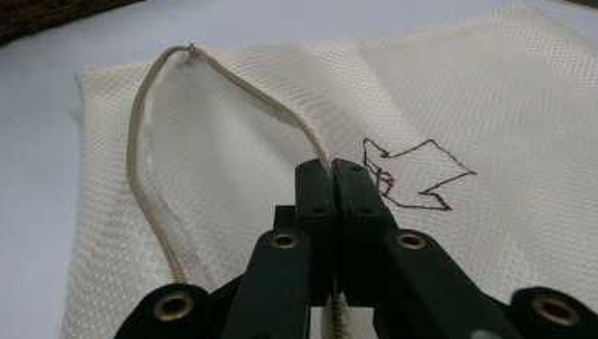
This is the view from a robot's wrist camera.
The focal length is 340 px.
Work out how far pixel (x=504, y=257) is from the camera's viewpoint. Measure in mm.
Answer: 156 millimetres
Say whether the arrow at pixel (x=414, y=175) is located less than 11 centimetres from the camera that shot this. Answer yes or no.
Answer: No
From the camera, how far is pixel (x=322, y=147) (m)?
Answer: 0.132 metres
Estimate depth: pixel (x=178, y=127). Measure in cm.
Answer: 19.4 centimetres
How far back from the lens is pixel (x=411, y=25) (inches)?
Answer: 12.1 inches
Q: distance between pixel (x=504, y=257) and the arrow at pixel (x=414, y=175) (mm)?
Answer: 58 millimetres
